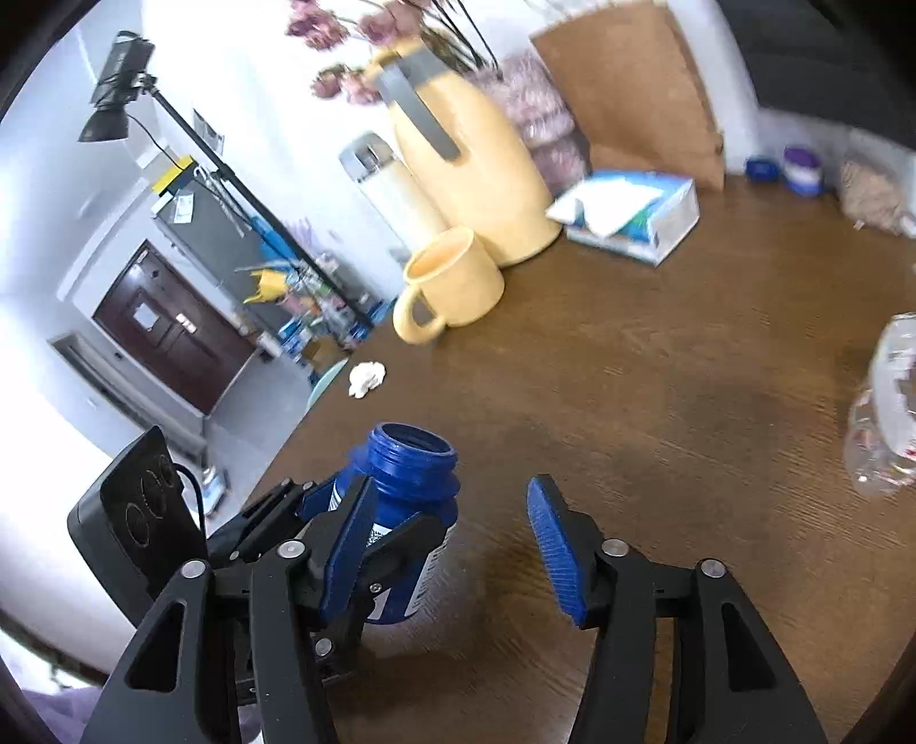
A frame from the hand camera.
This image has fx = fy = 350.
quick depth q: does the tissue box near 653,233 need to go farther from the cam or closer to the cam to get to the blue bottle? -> closer
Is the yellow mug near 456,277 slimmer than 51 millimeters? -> no
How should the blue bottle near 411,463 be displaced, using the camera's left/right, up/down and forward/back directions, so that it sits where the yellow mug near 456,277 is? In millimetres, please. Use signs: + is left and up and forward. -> [-21, +145, +207]
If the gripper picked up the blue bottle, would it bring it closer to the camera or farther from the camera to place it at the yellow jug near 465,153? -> farther
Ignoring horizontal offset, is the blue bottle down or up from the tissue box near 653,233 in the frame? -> down
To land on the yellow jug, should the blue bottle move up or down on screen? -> up
